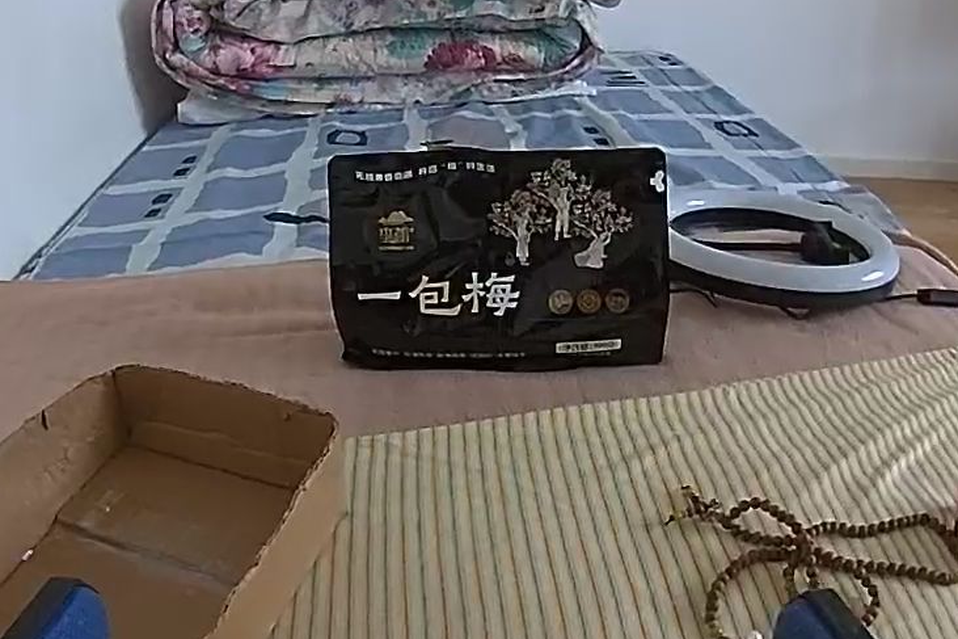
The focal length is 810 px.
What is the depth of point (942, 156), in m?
1.832
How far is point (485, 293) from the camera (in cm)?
56.1
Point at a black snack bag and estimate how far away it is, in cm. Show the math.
Pixel: (463, 257)
Edge pixels: (331, 260), (666, 257)
Span in the image = sqrt((666 - 331)^2 + (260 - 257)^2) = 335 px
Actual span: about 23.3 cm
Depth = focal length * actual span / span in the image = 810 * 23.3 / 335 = 56.3 cm
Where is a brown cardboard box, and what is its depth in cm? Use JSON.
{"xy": [185, 495], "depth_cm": 45.6}
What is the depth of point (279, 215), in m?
0.853
